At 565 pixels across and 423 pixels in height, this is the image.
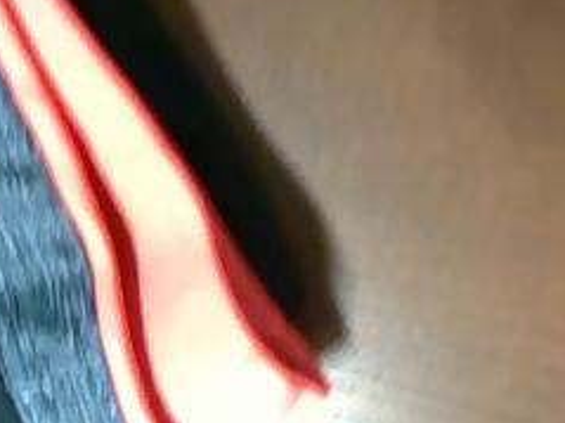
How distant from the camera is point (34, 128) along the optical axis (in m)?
0.189

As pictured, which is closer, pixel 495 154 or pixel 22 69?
pixel 22 69

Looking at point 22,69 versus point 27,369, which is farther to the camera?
point 27,369

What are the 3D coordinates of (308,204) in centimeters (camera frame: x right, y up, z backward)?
(0.7, 0.2, -22.7)

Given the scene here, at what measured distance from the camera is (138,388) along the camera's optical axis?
19.3 cm

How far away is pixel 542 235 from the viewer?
0.722 feet

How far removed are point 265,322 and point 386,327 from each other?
44mm

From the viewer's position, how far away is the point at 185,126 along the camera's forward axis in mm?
229

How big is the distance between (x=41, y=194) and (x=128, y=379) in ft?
0.173

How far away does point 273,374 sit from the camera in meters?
0.195

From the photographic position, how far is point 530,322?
224 millimetres

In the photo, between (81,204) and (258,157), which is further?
(258,157)

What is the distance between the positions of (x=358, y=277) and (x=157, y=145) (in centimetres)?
7.4

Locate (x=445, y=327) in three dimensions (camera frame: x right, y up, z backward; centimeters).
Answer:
(4.7, -3.4, -22.7)

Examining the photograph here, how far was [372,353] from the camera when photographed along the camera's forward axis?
23.1 cm

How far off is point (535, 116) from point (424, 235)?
44 millimetres

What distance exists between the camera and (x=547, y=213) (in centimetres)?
21.9

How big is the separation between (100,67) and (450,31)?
0.313 feet

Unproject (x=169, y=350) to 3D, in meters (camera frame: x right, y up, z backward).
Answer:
(-0.030, -0.036, -0.197)

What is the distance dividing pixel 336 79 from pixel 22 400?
0.128 metres

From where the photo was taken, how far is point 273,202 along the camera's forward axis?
9.01 inches
